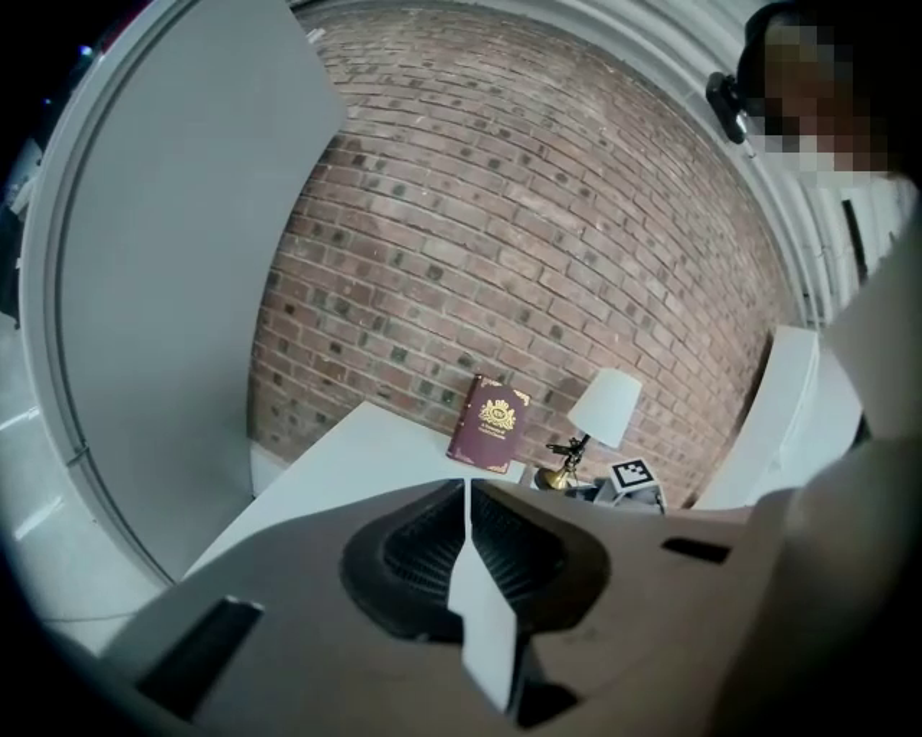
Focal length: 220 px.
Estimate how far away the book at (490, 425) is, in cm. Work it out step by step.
True span ~ 21.5 cm
Edge pixels: (475, 465), (505, 386)
Span in the image = sqrt((505 - 475)**2 + (465 - 386)**2) = 85 px
Depth = focal length * true span / span in the image = 220 * 21.5 / 85 = 55.6 cm
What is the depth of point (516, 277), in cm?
53.2
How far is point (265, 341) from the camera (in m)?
0.549
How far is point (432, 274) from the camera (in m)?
0.526
